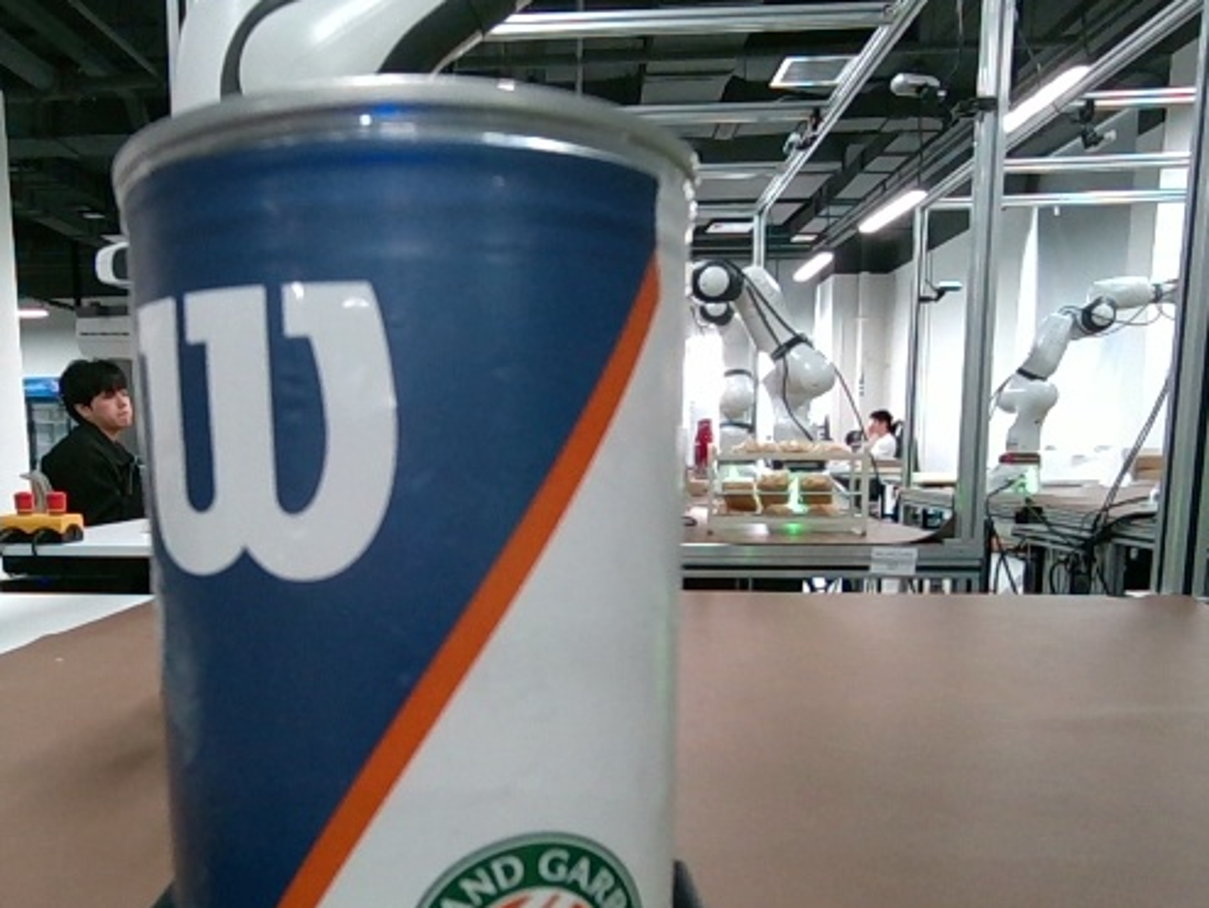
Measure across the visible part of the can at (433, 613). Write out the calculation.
Actual size ≈ 5.9 cm
Edge pixels: (162, 613), (674, 613)
Size in pixels = 674 - 162 = 512 px
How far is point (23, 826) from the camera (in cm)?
45.4
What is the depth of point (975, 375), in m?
1.77
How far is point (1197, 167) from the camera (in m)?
1.10
